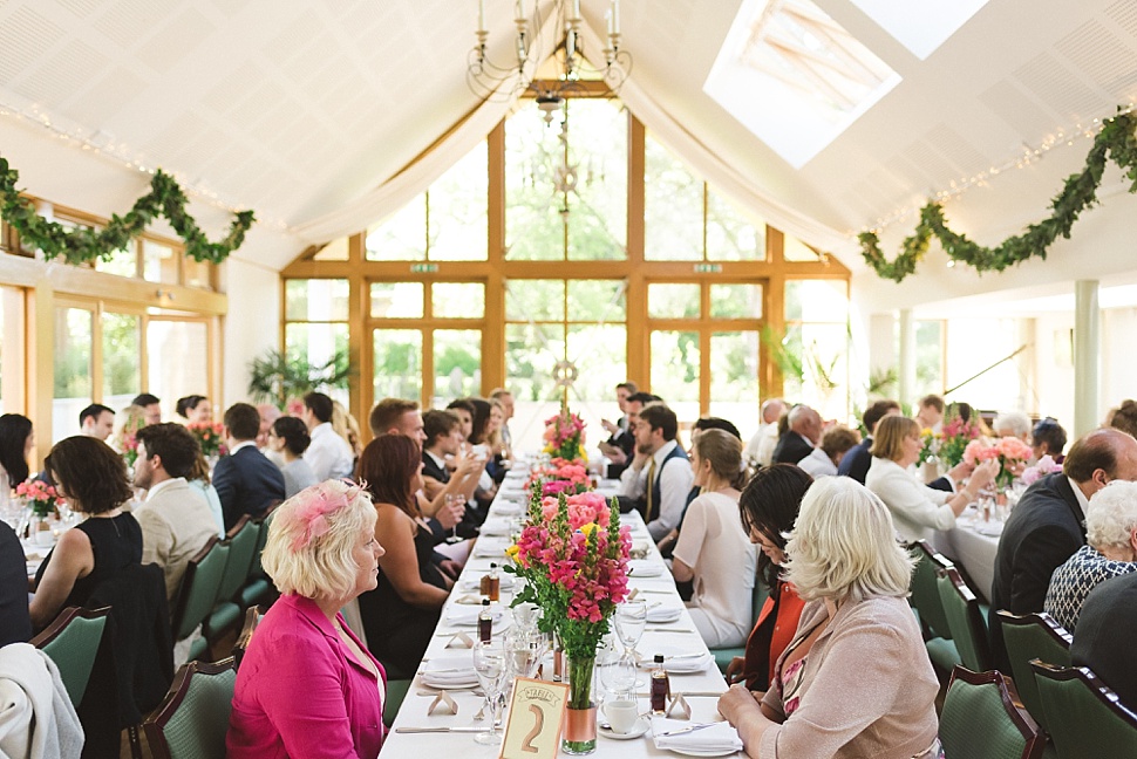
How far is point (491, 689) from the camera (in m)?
2.65
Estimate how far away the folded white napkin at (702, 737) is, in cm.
262.7
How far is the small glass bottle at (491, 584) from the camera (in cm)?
399.6
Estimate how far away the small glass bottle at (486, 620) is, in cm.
292.6
